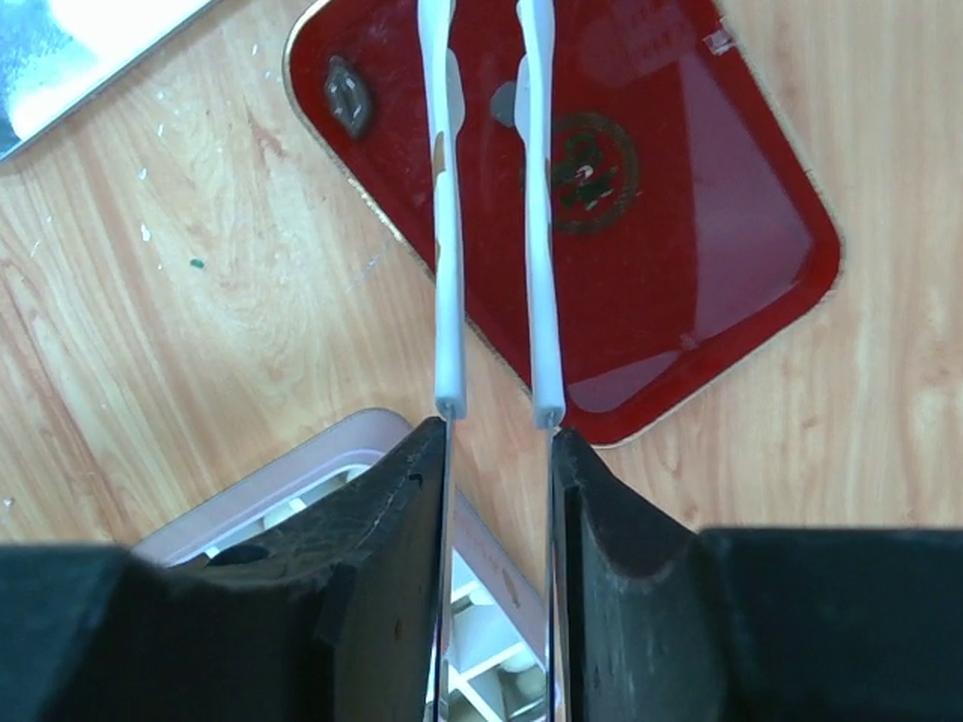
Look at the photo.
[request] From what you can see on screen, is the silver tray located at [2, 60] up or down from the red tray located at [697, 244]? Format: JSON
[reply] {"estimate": "up"}
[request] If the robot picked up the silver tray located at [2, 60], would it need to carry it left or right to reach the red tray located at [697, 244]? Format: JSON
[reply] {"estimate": "right"}
